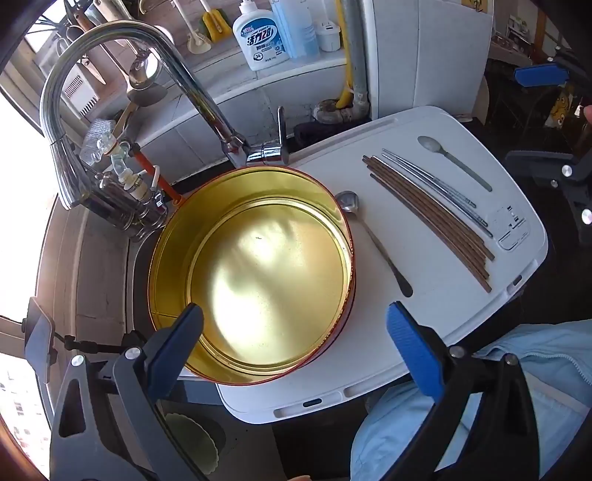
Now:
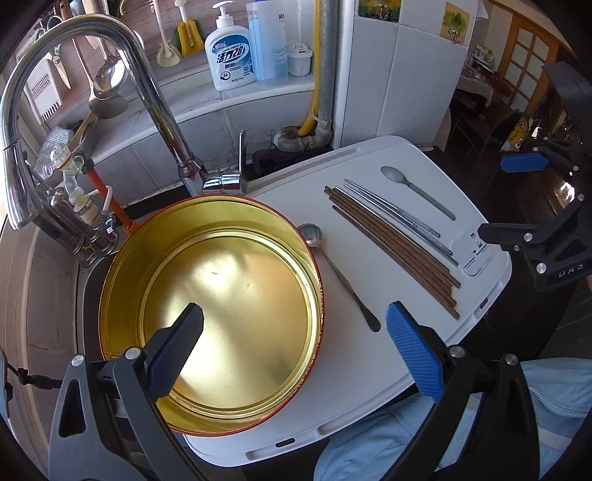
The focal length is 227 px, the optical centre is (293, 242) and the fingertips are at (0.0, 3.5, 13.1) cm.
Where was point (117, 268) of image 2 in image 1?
[165, 241]
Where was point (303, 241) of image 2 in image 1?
[340, 207]
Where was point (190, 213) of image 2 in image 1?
[234, 184]
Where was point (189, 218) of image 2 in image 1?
[233, 189]
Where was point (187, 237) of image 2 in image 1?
[232, 207]
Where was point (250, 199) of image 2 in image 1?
[290, 169]
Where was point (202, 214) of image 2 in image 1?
[245, 185]
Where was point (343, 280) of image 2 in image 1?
[379, 246]
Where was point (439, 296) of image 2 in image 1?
[472, 267]
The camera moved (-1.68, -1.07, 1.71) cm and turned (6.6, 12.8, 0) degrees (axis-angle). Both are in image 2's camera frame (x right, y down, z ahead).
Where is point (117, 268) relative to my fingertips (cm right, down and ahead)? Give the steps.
In image 1: (165, 241)
Lens distortion: too large to triangulate
Estimated depth: about 23.4 cm
Right of the camera: about -23.5 cm
Down from the camera: about 3.5 cm
Offset = (right, down, depth) - fingertips = (-23.5, 3.5, 23.4) - (0.0, 3.5, 13.1) = (-23.5, 0.0, 10.3) cm
Between the fingers? no
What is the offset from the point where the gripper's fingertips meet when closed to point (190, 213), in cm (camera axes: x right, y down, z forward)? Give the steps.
In image 1: (234, 184)
Lens distortion: too large to triangulate
Estimated depth: about 28.1 cm
Right of the camera: about -13.8 cm
Down from the camera: about -3.9 cm
Offset = (right, down, depth) - fingertips = (-13.8, -3.9, 28.1) - (0.0, 3.5, 13.1) = (-13.8, -7.4, 15.0) cm
Between the fingers? no
